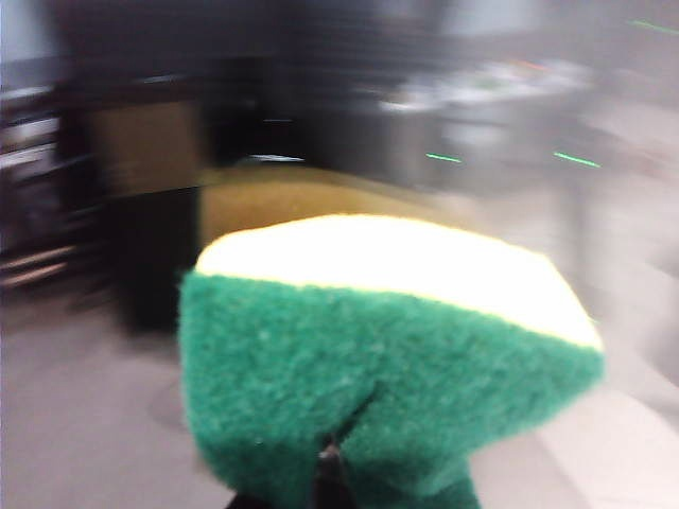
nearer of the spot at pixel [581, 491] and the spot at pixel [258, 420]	spot at pixel [258, 420]
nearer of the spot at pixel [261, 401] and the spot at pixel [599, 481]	spot at pixel [261, 401]
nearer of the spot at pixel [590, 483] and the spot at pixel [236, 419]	spot at pixel [236, 419]
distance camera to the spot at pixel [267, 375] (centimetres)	8.4
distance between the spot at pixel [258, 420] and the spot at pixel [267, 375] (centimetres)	0.8
